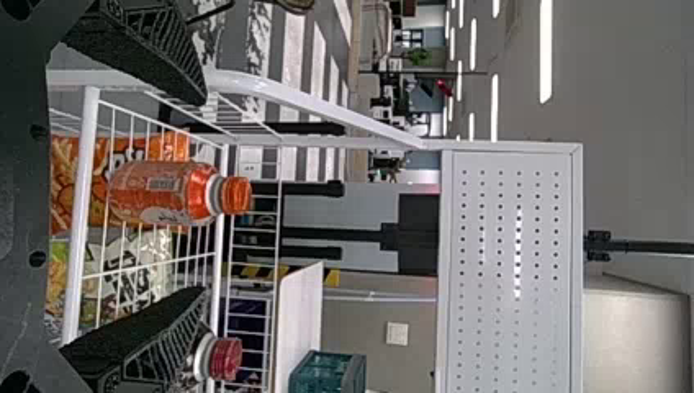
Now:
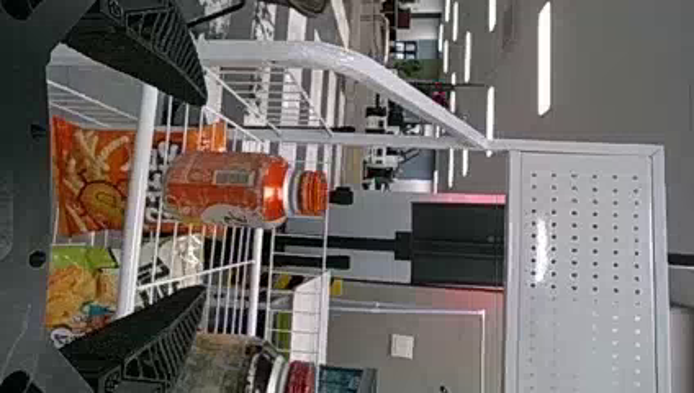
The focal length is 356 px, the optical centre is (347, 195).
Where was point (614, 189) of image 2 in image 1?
[537, 184]
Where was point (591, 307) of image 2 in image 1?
[514, 291]
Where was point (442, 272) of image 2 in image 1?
[427, 262]
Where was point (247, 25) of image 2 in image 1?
[243, 21]
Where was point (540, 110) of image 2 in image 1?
[542, 98]
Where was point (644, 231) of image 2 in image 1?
[563, 223]
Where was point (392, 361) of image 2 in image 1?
[387, 347]
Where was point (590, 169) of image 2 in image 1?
[515, 166]
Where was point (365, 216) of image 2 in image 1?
[356, 208]
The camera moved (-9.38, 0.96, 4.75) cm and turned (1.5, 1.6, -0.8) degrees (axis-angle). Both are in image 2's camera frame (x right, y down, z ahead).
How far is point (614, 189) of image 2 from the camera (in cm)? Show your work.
In image 1: (537, 184)
Lens distortion: small
Without the rotation = (537, 184) rotated by (-1.5, -1.6, 0.8) degrees = (524, 196)
Disparity in x = 524 - 614 = -90 px
Pixels from centre = 524 - 347 = 177 px
Depth = (focal length * move right - pixels from centre * move ahead) / disparity = (356 * (-9.38) - 177 * 4.75) / (-90) = (-3339.28 - 840.75) / (-90) = -4180.03 / (-90) = 46.4 cm
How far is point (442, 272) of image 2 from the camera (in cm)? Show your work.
In image 1: (427, 262)
Lens distortion: small
Without the rotation = (427, 262) rotated by (-1.5, -1.6, 0.8) degrees = (416, 272)
Disparity in x = 416 - 442 = -26 px
Pixels from centre = 416 - 347 = 69 px
Depth = (focal length * move right - pixels from centre * move ahead) / disparity = (356 * (-9.38) - 69 * 4.75) / (-26) = (-3339.28 - 327.75) / (-26) = -3667.03 / (-26) = 141.0 cm
